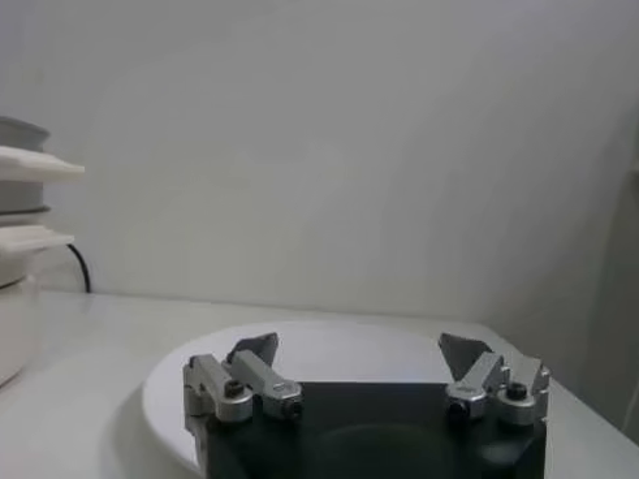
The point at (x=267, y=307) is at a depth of 70 cm.
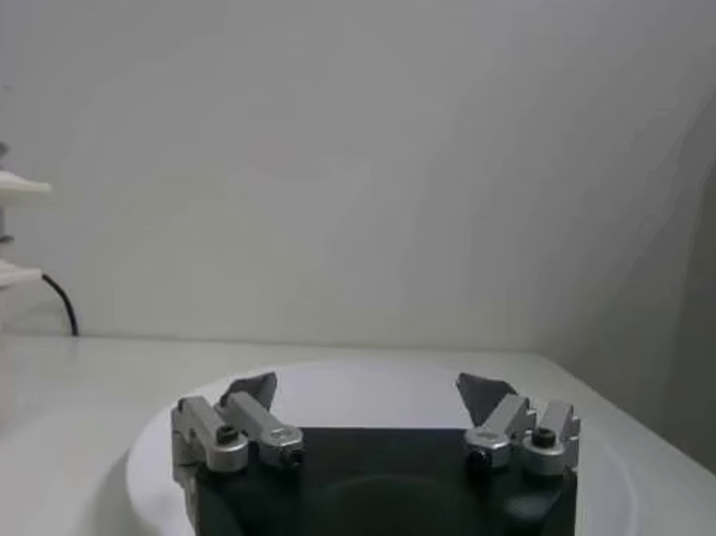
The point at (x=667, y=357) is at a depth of 72 cm.
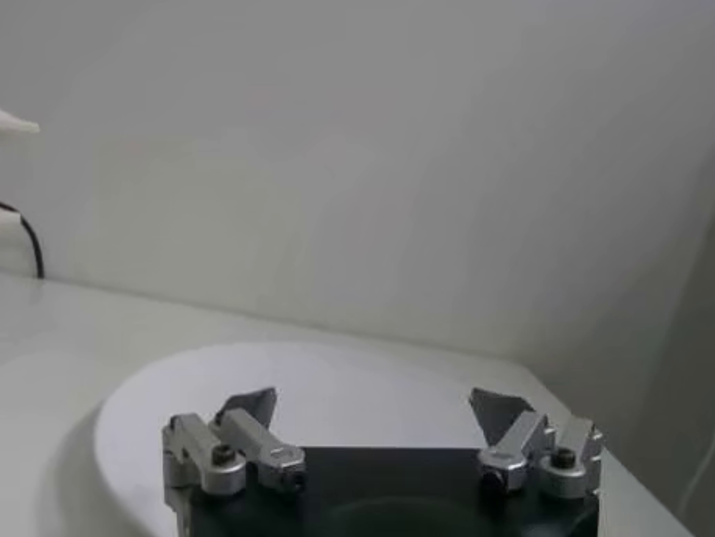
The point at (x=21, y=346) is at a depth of 44 cm.
